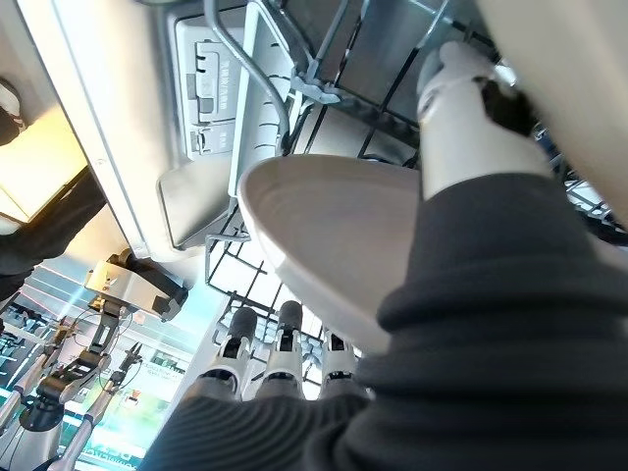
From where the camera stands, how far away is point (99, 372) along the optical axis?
1.648 m

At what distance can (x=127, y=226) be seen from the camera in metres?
0.322

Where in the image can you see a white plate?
[323, 236]

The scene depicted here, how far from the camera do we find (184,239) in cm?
38.9
